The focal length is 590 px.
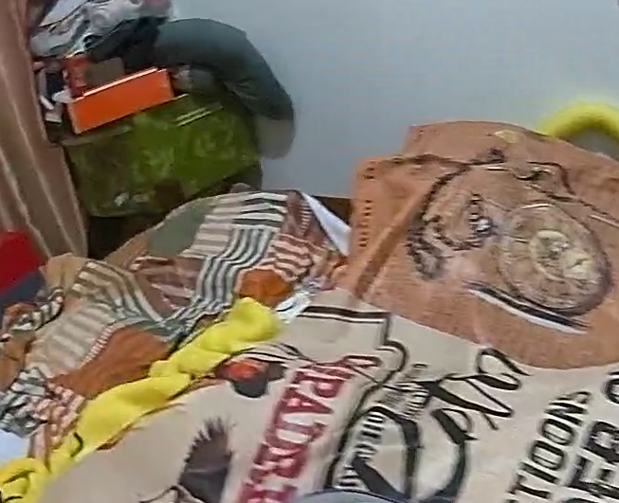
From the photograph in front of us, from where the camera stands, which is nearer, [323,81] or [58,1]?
[323,81]

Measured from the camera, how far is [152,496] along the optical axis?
337 millimetres

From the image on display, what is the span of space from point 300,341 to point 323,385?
15.3 centimetres

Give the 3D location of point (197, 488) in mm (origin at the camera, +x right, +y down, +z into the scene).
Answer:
(-71, 140, 331)

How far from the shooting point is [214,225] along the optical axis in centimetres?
115.8

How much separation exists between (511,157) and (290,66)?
3.868ft

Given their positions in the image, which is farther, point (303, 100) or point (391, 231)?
point (303, 100)

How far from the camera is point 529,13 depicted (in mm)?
1244

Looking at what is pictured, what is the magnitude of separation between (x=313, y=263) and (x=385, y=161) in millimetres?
395

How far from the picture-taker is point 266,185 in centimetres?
197.4

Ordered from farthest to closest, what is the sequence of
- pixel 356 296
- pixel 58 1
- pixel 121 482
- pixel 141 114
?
pixel 58 1 → pixel 141 114 → pixel 356 296 → pixel 121 482

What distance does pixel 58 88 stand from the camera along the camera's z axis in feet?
5.477

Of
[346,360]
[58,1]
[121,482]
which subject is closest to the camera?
[121,482]

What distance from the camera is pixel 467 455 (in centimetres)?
31.1

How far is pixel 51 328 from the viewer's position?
0.902 meters

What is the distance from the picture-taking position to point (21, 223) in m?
1.744

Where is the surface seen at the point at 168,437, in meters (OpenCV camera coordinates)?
(-0.098, 0.121, 0.374)

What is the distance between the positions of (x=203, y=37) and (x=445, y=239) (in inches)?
48.20

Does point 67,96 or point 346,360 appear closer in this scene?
point 346,360

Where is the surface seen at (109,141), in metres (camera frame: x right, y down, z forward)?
(-0.565, -0.328, 1.580)

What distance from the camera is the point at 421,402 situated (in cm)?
40.3

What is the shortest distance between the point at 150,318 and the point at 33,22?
1477 mm

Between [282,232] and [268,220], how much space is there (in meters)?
0.048
